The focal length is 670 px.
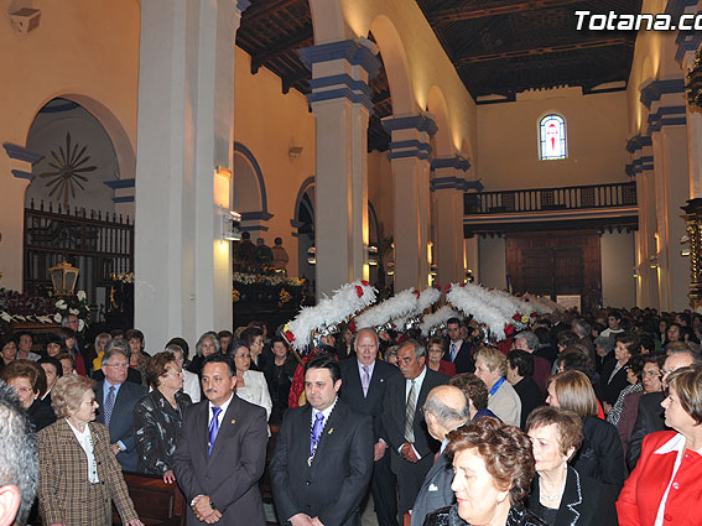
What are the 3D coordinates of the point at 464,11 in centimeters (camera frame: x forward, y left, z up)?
(2063, -351, 774)

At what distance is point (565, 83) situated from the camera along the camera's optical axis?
28190 millimetres

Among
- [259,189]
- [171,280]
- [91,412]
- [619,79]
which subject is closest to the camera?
[91,412]

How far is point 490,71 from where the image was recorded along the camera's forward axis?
89.3 ft

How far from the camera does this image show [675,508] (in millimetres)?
2758

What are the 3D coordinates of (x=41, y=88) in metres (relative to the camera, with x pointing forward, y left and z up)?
(13.68, 6.27, 3.54)

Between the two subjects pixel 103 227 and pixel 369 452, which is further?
pixel 103 227

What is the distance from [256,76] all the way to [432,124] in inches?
237

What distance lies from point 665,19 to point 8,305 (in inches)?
381

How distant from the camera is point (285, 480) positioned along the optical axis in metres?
3.98

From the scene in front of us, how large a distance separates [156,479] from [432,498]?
2.15 meters

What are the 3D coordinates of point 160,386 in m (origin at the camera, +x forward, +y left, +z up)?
(4.71, 1.33, -0.87)

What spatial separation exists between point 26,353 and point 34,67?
813 cm

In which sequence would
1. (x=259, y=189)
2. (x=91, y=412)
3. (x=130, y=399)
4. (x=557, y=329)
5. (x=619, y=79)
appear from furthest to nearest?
(x=619, y=79)
(x=259, y=189)
(x=557, y=329)
(x=130, y=399)
(x=91, y=412)

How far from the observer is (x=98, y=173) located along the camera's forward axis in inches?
692

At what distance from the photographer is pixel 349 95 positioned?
42.2 ft

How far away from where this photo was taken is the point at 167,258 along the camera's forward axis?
8.05m

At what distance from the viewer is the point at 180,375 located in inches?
187

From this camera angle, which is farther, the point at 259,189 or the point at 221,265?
the point at 259,189

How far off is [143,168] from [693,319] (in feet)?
27.3

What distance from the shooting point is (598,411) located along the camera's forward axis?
391 cm

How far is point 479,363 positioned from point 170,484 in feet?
7.41

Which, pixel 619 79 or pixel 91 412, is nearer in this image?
pixel 91 412
